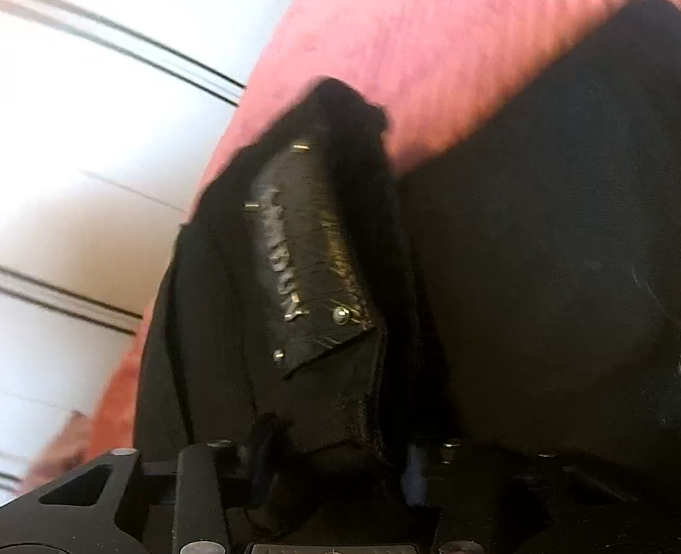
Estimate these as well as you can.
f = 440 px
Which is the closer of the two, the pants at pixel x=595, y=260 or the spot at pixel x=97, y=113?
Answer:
The pants at pixel x=595, y=260.
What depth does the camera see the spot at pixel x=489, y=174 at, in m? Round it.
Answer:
0.16 m.
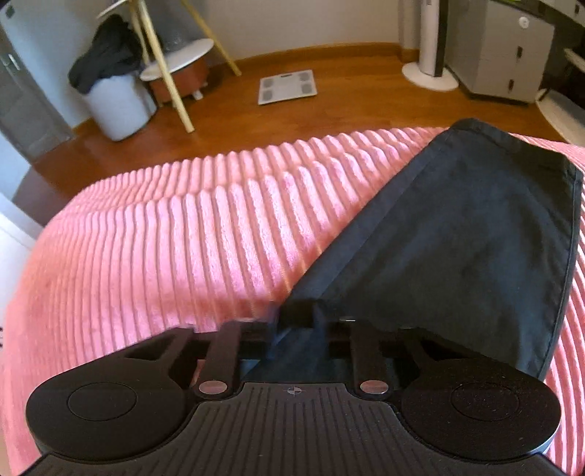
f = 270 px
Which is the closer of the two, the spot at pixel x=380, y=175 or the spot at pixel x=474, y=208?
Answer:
The spot at pixel x=474, y=208.
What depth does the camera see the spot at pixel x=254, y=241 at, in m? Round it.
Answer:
0.19 m.
